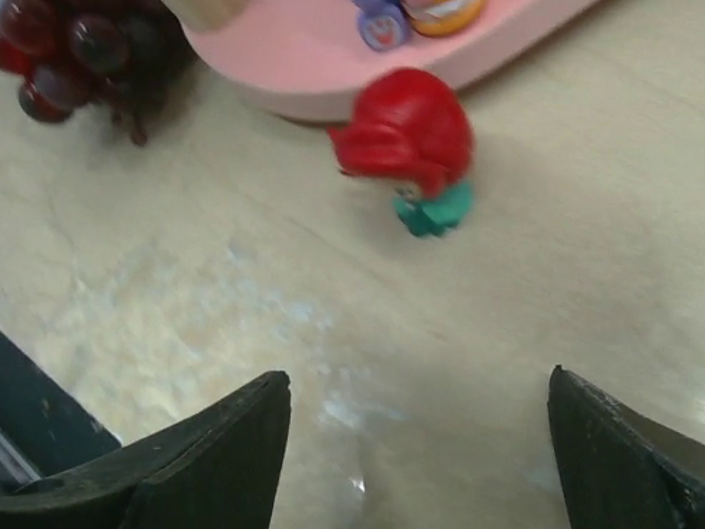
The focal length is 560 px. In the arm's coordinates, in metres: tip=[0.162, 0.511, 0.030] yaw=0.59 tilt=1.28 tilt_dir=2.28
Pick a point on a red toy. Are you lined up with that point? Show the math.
Red toy: at (406, 137)
Where the gripper would land if it went straight down: (438, 399)
Offset right in the image: about 0.010 m, ignoring height (the point only appears left of the landing spot because of the viewpoint)
Offset up in the image: about 0.054 m
Image right, in the arm's axes = (cos(yaw), sin(yaw)) = (cos(0.59), sin(0.59)) = (0.831, 0.556)
Image up, in the arm's axes = (-sin(yaw), cos(yaw)) = (-0.556, 0.831)
Move = offset right * image right + offset up * image up = 0.010 * (0.831, 0.556) + 0.054 * (-0.556, 0.831) = (-0.022, 0.050) m
Goal = tip + move = (0.162, 0.511) + (-0.022, 0.050) = (0.140, 0.561) m
Distance to move = sqrt((-0.022)^2 + 0.050^2) = 0.055 m
Lined up (within 0.02 m)? 0.055 >= 0.02, so no
